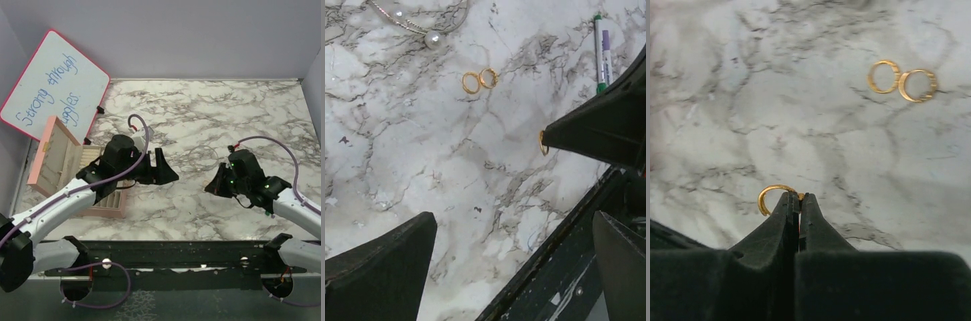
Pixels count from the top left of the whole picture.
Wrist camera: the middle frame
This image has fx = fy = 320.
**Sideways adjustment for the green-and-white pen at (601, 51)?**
Probably 11.8 centimeters right.

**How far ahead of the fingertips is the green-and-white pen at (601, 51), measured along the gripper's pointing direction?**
36.4 centimeters in the pointing direction.

